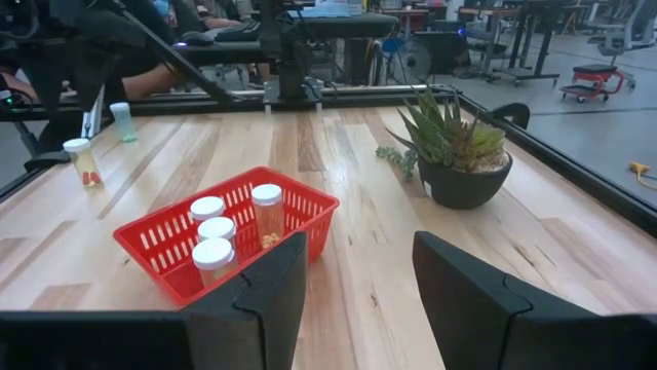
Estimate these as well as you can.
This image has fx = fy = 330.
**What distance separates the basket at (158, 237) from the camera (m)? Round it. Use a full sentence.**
The distance between the lens and the basket at (158, 237) is 0.27 m.

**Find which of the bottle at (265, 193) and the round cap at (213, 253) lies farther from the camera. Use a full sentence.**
Between the bottle at (265, 193) and the round cap at (213, 253), the object deeper in the scene is the bottle.

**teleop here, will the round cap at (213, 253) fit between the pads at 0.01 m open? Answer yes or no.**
no

